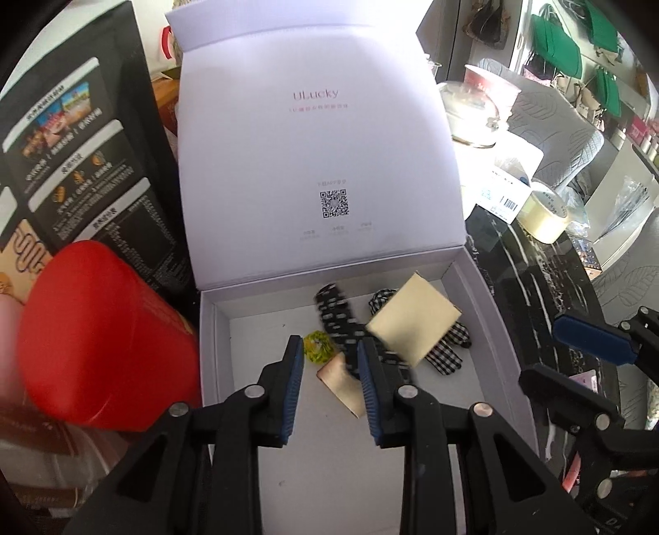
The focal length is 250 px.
Which is the closer of the two, the flat gold card located at (344, 383) or the spot at pixel (254, 321)?
=> The flat gold card located at (344, 383).
Which is the closer of the two, the spot at pixel (433, 392) or the spot at pixel (424, 340)?
=> The spot at pixel (424, 340).
Which is the closer of the two, the spot at pixel (233, 314) or the open white gift box located at (486, 305)?
=> The open white gift box located at (486, 305).
Which is the closer of the two, the spot at pixel (438, 153) or the spot at pixel (242, 473)?
=> The spot at pixel (242, 473).
Camera distance of the spot at pixel (274, 301)?
=> 207 millimeters.
What's the straight distance from the spot at pixel (233, 314) over to the flat gold card located at (344, 383)?
=> 116 millimeters.
How far would I have to move to get from the open white gift box located at (486, 305) to the spot at pixel (433, 392) in a straight line?
=> 86 millimeters.
Kindly provide the distance between the spot at pixel (438, 153) and the spot at pixel (274, 301).
=> 185 millimeters.
